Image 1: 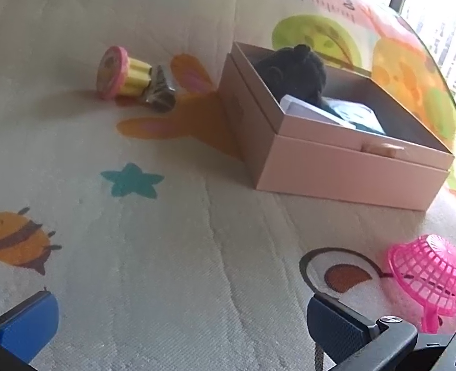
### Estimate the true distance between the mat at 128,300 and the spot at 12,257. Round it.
~7 cm

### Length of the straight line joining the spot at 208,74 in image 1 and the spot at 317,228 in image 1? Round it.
~26 cm

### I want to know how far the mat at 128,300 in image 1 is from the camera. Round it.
~20 cm

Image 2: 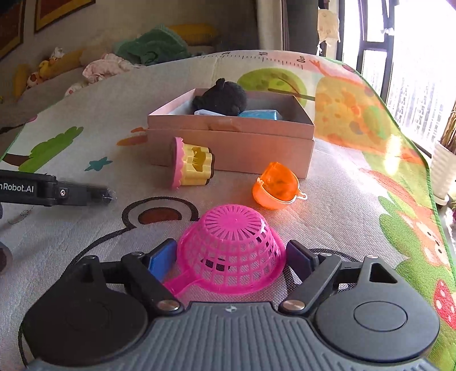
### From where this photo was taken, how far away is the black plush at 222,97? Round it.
~33 cm

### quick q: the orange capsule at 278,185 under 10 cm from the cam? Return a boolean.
false

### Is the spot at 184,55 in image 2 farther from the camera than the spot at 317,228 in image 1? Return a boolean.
true

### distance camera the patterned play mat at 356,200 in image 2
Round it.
~22 cm

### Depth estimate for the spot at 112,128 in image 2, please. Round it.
~40 cm

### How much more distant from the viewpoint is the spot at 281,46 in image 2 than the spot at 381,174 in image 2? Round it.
~35 cm

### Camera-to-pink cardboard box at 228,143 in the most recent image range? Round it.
~24 cm

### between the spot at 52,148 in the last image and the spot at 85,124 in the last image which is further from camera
the spot at 85,124 in the last image

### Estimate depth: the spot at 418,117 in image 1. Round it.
~62 cm

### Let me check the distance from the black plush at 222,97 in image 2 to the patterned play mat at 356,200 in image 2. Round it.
~25 cm

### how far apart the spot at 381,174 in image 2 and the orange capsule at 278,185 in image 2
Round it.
~26 cm

